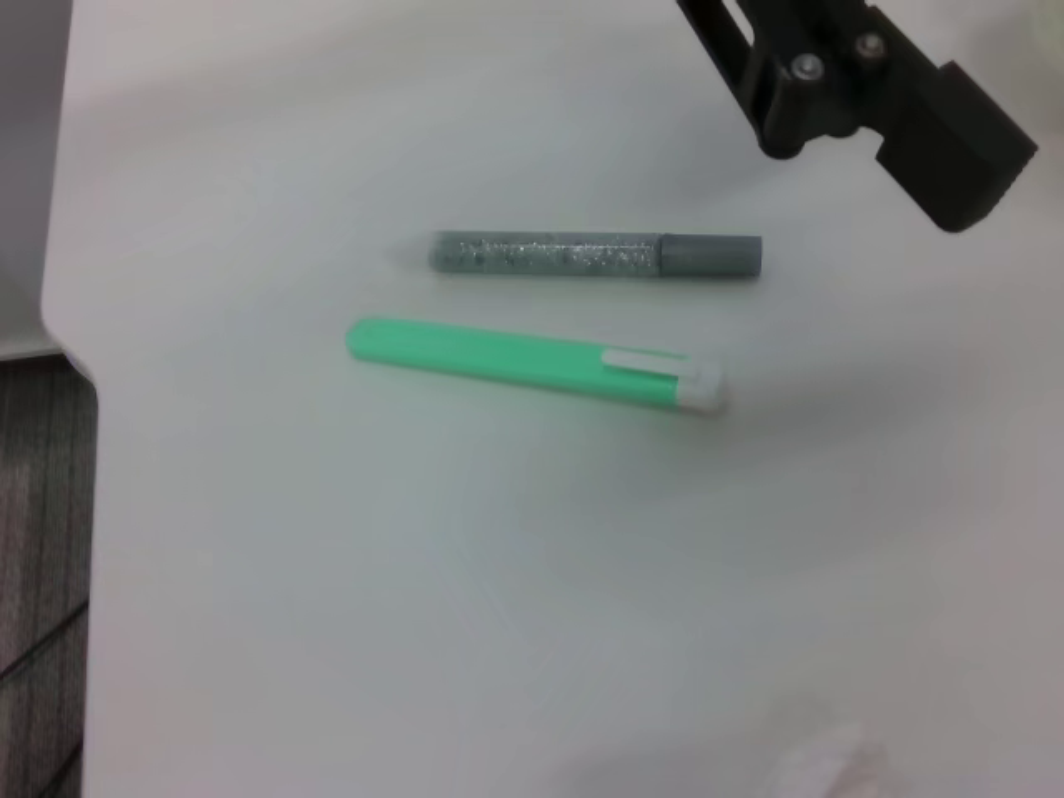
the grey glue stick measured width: 15 mm
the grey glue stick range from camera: 337 mm
